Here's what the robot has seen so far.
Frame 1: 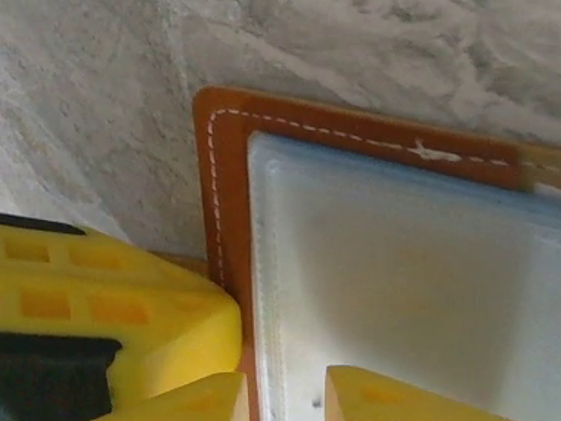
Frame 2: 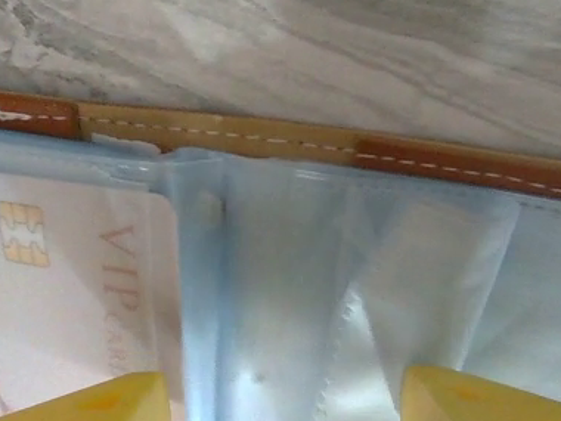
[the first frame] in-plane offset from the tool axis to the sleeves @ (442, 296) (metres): 0.02 to the right; 0.02 up
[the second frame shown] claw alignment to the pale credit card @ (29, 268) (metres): 0.05 to the left; 0.01 up
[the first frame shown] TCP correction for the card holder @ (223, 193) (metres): 0.01 to the left; 0.02 up
